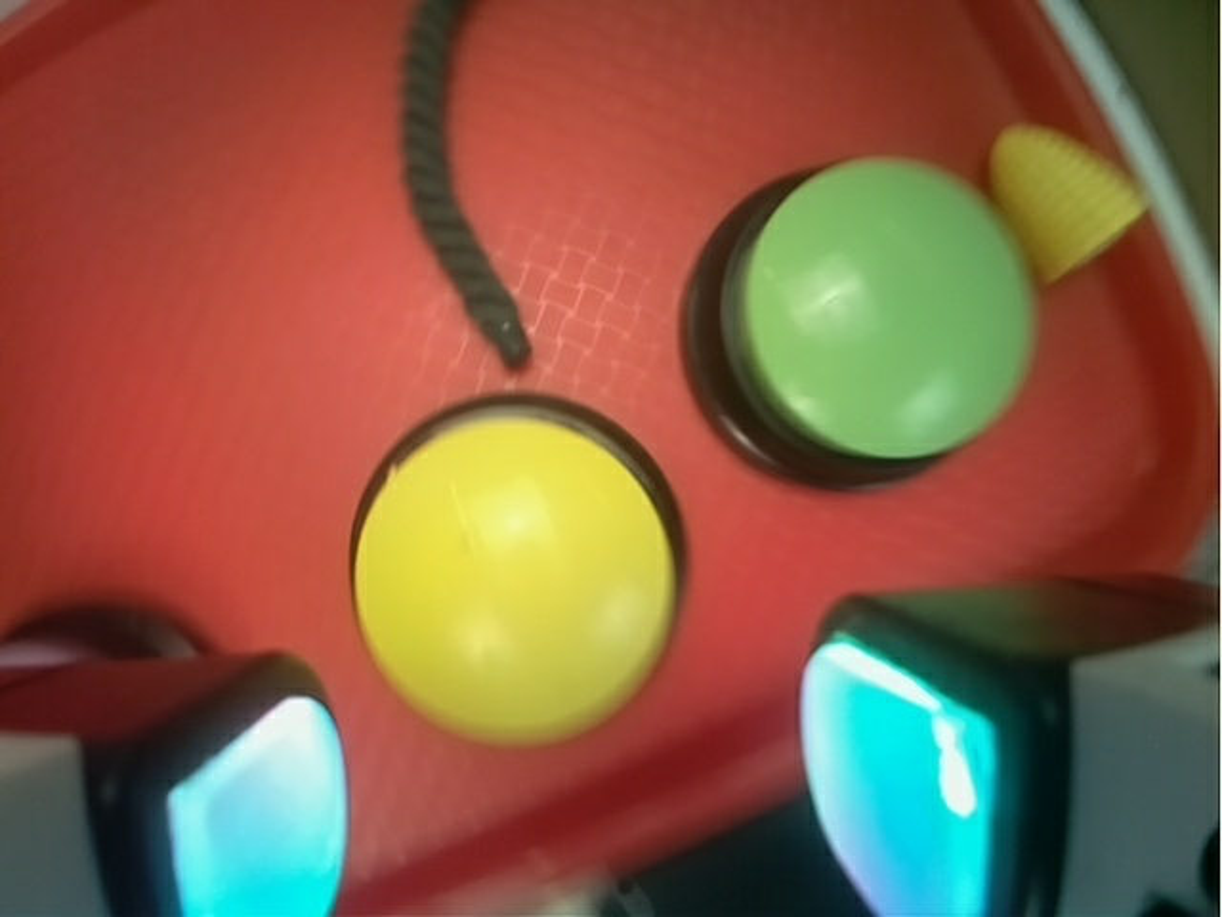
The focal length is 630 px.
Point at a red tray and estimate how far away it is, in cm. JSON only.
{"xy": [231, 316], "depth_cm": 17.2}
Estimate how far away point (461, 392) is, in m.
0.17
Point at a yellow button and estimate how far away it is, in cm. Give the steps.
Location: (516, 572)
Edge pixels: (381, 491), (649, 670)
Apparent size = √((649 - 381)² + (670 - 491)²) = 322 px
True size ≈ 7.0 cm
Distance = focal length · true size / apparent size = 630 · 7.0 / 322 = 13.7 cm
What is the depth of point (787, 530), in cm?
17.2
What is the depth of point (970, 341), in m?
0.14
